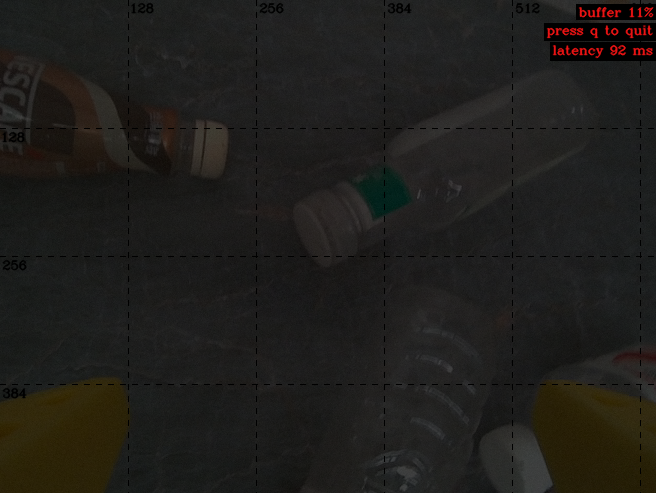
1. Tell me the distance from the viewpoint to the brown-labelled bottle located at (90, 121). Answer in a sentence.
The distance from the camera to the brown-labelled bottle located at (90, 121) is 194 millimetres.
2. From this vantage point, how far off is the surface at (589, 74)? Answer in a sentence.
The camera is separated from the surface at (589, 74) by 389 millimetres.
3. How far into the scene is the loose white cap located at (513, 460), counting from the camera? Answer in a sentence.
The range from the camera to the loose white cap located at (513, 460) is 189 millimetres.
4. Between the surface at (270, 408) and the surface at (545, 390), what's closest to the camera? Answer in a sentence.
Checking the surface at (270, 408) against the surface at (545, 390), the one with less depth is the surface at (545, 390).
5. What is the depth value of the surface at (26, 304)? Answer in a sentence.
The camera depth at the surface at (26, 304) is 200 millimetres.
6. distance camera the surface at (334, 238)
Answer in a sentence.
The range from the camera to the surface at (334, 238) is 211 millimetres.
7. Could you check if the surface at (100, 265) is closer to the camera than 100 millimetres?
no
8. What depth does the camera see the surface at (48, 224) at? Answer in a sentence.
The surface at (48, 224) appears at a camera distance of 216 millimetres.
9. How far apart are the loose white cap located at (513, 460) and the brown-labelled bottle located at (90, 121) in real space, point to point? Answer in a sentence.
The segment joining the loose white cap located at (513, 460) and the brown-labelled bottle located at (90, 121) has a length of 256 millimetres.
